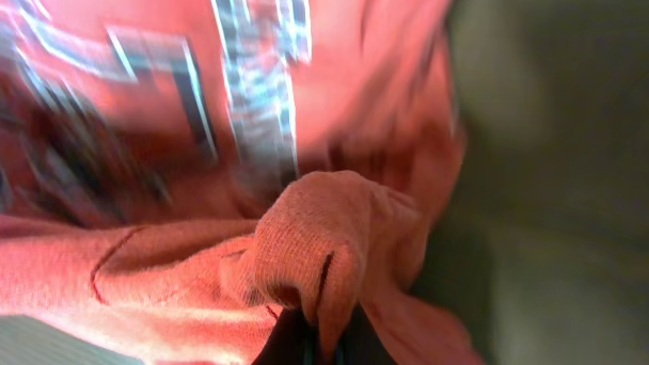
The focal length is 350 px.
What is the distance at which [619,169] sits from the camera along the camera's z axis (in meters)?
0.156

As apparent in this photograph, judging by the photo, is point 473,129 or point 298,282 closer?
point 298,282

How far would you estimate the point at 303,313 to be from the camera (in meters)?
0.075

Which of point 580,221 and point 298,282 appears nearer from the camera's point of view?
point 298,282

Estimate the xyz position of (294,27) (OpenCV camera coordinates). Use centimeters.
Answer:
(-1.5, -7.6, 16.9)

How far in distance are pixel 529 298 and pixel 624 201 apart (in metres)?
0.060

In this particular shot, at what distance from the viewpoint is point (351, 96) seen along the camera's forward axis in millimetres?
167

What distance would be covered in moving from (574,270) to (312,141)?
0.133 meters

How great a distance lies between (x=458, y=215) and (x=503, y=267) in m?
0.031

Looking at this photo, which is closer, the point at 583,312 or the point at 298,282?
the point at 298,282

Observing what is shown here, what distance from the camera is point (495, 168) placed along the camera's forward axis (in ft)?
0.538

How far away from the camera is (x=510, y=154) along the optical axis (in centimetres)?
16.4

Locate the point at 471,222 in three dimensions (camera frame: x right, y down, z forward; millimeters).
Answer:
(69, 19, 164)

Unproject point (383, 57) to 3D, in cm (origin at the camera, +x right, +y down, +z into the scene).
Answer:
(2.8, -6.0, 16.5)

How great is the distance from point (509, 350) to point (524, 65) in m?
0.133

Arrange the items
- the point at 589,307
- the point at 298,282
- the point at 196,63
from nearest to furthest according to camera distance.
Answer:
the point at 298,282 → the point at 589,307 → the point at 196,63

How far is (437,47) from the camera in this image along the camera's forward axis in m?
0.168

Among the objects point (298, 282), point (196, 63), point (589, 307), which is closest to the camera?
point (298, 282)

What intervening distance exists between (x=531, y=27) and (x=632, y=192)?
0.089 metres

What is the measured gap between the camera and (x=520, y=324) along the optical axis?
15.6cm

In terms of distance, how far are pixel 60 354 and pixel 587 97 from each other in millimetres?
306

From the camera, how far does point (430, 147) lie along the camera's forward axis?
16.5cm

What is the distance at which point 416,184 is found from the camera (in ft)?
0.536
